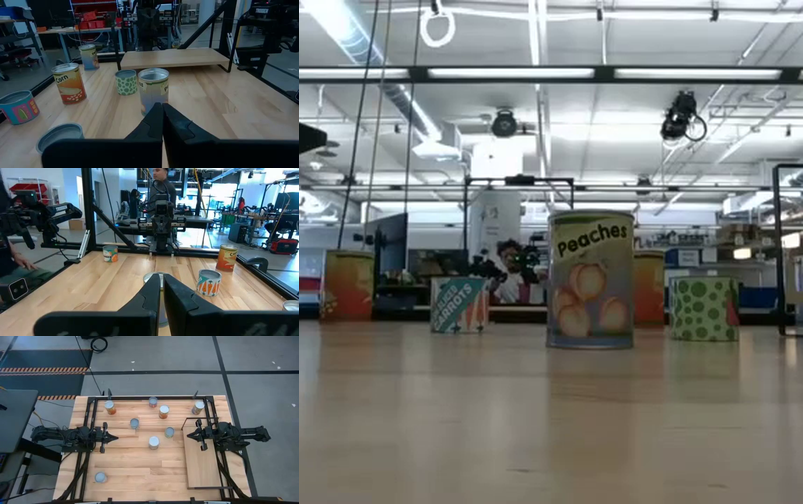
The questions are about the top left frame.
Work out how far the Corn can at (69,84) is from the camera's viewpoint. 0.402 m
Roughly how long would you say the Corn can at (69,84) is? 0.114 m
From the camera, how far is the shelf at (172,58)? 0.595 m
